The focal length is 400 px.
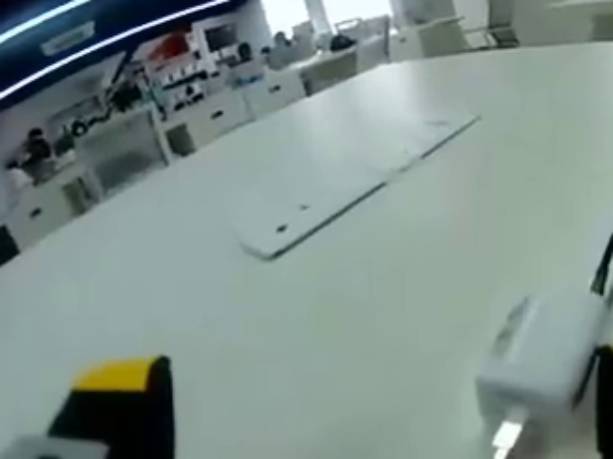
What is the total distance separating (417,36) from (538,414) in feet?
11.202

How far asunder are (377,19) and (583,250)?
8.567 feet

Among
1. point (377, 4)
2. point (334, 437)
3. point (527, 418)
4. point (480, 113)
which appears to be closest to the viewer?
point (527, 418)

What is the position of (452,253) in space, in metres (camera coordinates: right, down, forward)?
(0.086, 0.016, 0.225)

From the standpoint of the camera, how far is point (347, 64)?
8.219 feet

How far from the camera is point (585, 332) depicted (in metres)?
0.092

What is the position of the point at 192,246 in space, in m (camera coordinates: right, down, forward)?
(-0.113, 0.019, 0.381)

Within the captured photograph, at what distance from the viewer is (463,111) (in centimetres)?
44.7

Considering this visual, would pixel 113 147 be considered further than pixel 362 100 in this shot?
Yes

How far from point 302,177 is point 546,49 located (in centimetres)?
59.2

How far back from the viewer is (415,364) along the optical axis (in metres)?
0.168

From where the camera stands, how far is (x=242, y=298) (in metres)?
0.270

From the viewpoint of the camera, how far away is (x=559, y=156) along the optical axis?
266 mm

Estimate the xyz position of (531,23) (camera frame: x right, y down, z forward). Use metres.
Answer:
(2.683, -2.482, 3.765)

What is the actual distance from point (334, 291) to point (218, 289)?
0.099 meters

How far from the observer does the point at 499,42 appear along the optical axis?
9.034 feet

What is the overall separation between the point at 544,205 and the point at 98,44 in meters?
6.932

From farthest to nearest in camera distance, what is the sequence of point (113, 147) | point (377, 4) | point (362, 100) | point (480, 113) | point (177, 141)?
1. point (377, 4)
2. point (177, 141)
3. point (113, 147)
4. point (362, 100)
5. point (480, 113)

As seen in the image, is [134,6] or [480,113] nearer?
[480,113]

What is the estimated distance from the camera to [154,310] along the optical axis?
0.299 metres

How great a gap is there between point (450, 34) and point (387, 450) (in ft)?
12.523

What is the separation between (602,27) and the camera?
152.2cm
